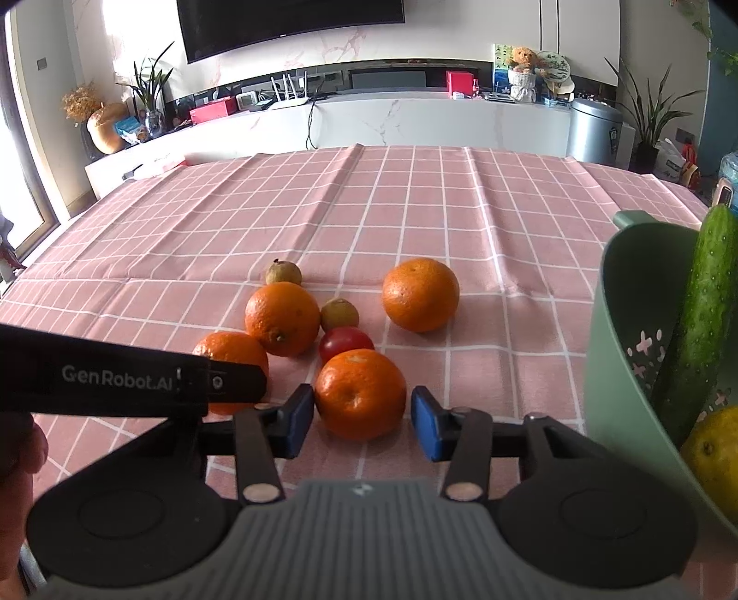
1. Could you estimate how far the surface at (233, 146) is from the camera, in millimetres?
1564
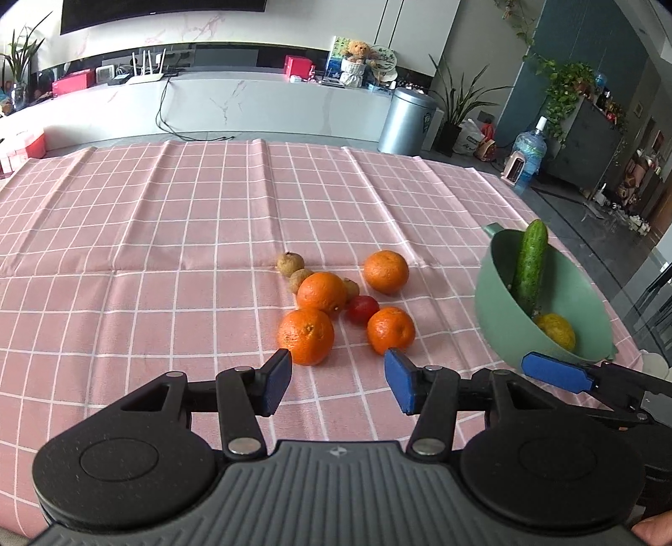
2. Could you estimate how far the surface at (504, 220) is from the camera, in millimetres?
540
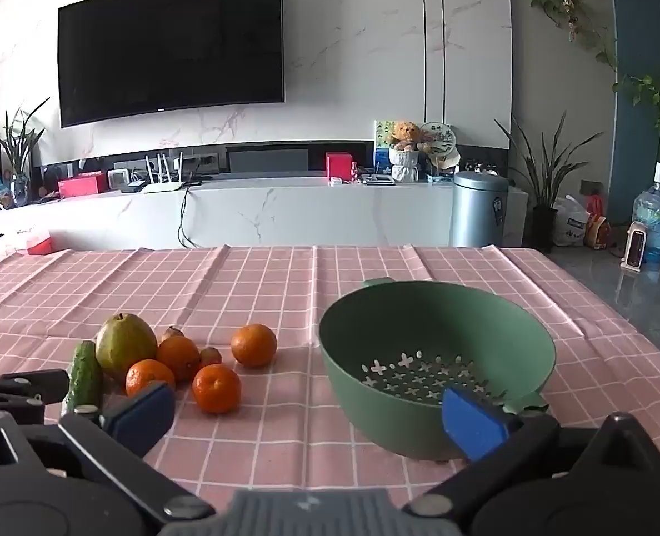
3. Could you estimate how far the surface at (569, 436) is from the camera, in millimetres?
78
